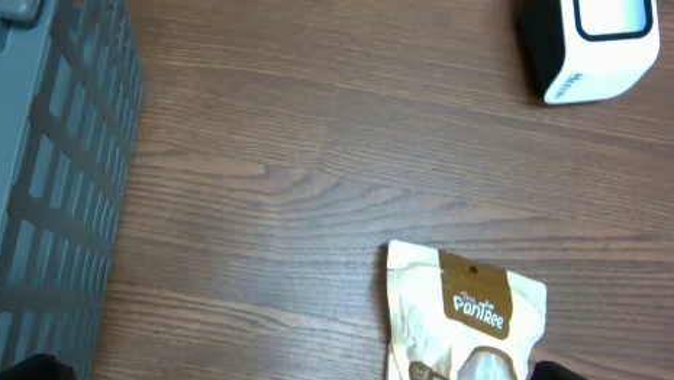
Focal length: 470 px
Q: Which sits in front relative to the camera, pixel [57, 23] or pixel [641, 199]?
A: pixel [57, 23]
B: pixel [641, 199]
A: A: pixel [57, 23]
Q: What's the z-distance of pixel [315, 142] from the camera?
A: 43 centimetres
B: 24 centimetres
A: A: 43 centimetres
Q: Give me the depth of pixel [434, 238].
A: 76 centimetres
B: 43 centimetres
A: B: 43 centimetres
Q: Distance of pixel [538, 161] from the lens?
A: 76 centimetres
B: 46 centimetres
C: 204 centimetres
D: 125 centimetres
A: B: 46 centimetres
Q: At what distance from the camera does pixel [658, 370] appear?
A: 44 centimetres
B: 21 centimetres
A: A: 44 centimetres
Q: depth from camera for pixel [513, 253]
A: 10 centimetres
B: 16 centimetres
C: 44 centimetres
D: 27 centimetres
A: C: 44 centimetres
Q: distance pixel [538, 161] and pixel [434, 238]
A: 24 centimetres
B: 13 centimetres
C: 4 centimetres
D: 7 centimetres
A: B: 13 centimetres
